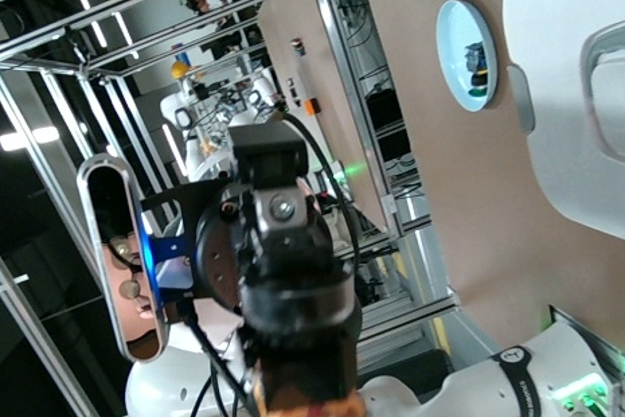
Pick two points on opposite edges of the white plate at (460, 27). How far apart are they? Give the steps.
Real span ≈ 17.4 cm
Edges: (455, 0), (480, 109)
Span in pixels = √((480 − 455)² + (109 − 0)²) = 112 px
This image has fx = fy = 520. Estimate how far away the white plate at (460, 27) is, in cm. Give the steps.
Distance from the camera = focal length × real span ÷ span in pixels = 520 × 17.4 ÷ 112 = 80.8 cm
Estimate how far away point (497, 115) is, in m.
0.868
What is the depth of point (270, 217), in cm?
16.4
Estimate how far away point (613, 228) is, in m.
0.420
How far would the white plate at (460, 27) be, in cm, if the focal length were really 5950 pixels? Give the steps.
Distance from the camera = focal length × real span ÷ span in pixels = 5950 × 17.4 ÷ 112 = 924.4 cm
